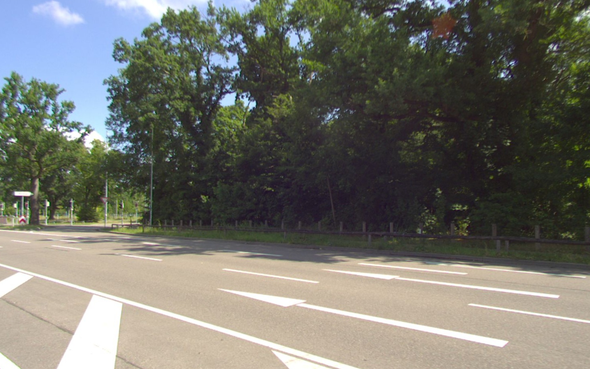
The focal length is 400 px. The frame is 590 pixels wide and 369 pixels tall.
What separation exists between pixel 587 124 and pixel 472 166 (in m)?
8.38

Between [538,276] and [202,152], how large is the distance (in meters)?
33.8

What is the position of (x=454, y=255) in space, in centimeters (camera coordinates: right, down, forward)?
(534, 231, 1334)

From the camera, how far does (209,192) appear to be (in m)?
35.5

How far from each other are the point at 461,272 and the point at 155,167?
36973 mm

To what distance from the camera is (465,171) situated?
900 inches

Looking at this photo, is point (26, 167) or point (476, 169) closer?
point (476, 169)

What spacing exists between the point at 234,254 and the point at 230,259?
70.6 inches

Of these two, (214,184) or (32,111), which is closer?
(214,184)

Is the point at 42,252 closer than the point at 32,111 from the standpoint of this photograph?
Yes

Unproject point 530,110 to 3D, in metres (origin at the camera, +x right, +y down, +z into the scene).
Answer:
(14.45, -4.40, 24.91)

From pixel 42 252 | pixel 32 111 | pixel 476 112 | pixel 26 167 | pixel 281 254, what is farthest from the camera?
pixel 32 111

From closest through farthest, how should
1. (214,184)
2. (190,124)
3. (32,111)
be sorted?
(214,184)
(190,124)
(32,111)

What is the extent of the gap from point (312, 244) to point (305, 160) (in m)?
8.59

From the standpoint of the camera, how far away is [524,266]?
36.5 feet

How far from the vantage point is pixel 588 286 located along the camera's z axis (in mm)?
7534

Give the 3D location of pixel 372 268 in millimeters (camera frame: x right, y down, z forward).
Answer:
(1981, 2110, 10285)

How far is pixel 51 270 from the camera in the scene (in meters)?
10.5

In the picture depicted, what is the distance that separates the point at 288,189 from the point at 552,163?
684 inches

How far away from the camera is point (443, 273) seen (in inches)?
364

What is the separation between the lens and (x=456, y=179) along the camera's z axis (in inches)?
947

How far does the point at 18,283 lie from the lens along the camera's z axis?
27.8 ft

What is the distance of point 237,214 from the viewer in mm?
29526
